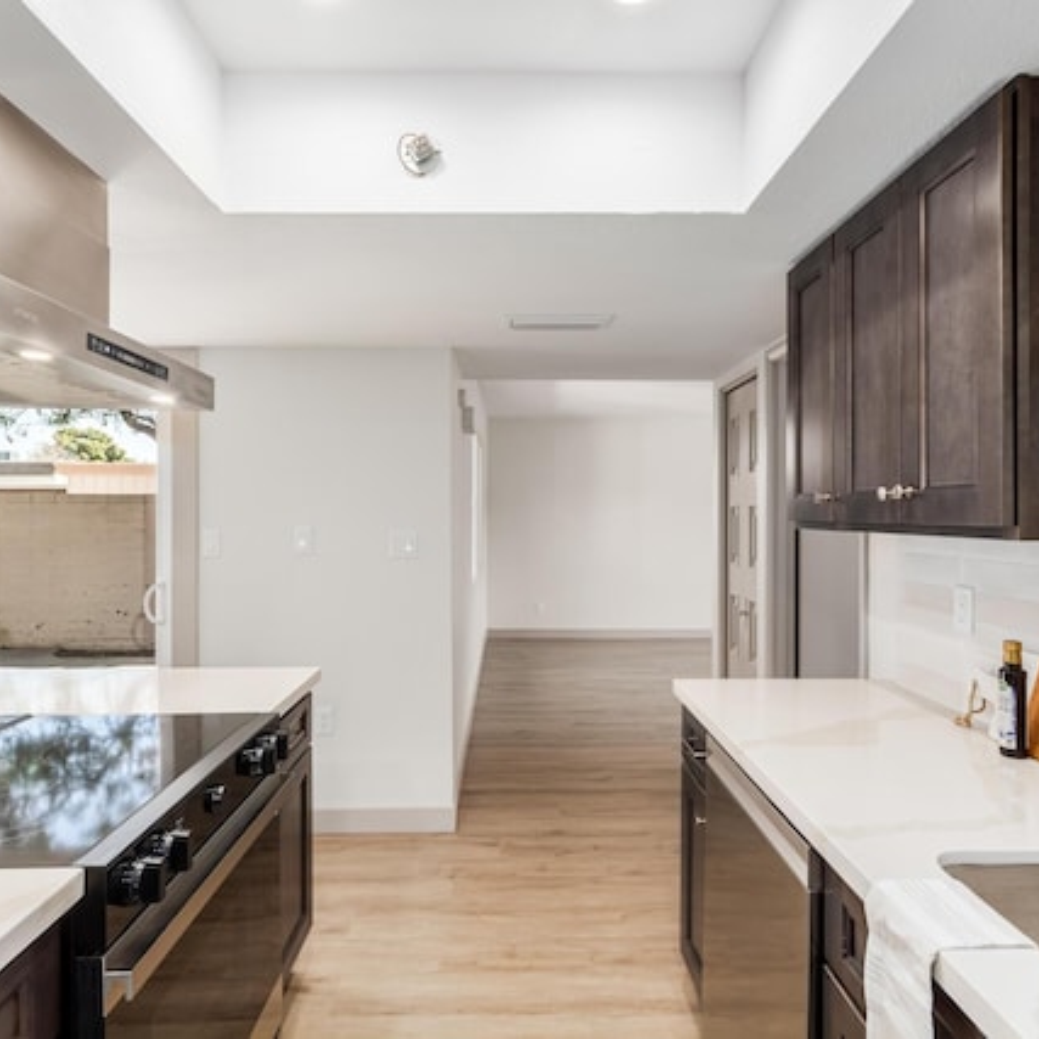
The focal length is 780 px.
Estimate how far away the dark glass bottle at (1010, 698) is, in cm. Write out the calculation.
Edges: (1011, 639), (1013, 758)
Physical span ≈ 24.3 cm
Span in the image = √((1013 − 1011)² + (758 − 639)²) = 119 px
Depth = focal length × physical span ÷ span in the image = 780 × 24.3 ÷ 119 = 159.3 cm
